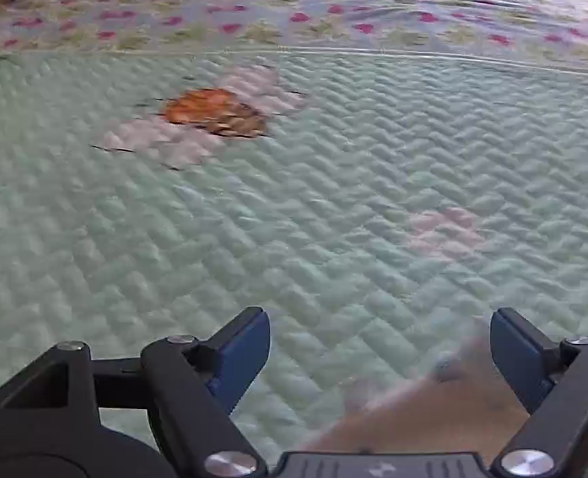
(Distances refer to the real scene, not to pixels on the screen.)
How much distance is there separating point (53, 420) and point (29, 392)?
0.059 ft

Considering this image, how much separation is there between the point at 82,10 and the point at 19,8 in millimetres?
182

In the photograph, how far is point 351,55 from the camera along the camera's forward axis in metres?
0.50

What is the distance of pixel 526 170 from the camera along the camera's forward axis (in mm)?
327

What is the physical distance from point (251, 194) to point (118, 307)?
113 mm

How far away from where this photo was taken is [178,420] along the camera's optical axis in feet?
0.25

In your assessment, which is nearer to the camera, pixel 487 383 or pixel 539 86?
pixel 487 383

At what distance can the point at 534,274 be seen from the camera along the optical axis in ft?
0.83

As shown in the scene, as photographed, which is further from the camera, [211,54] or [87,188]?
[211,54]

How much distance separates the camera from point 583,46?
21.27 inches

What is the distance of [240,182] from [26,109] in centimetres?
26.8

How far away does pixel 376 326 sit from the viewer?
0.24m

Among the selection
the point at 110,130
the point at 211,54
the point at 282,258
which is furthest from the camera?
the point at 211,54

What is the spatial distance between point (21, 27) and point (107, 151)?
49.4 centimetres

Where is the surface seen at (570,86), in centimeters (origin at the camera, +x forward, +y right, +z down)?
(43.9, 27.5, -15.3)

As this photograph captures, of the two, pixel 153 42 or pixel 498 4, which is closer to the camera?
pixel 153 42

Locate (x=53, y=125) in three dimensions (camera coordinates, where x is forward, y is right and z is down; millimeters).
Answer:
(410, -218, -95)

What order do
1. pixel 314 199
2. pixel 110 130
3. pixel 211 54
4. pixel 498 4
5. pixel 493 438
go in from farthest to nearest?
pixel 498 4
pixel 211 54
pixel 110 130
pixel 314 199
pixel 493 438

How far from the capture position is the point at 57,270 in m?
0.27

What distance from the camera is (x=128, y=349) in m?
0.23

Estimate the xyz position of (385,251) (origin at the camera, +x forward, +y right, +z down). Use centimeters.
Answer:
(27.5, 5.0, 0.7)

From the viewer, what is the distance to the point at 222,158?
356mm

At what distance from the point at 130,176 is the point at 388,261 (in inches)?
7.45
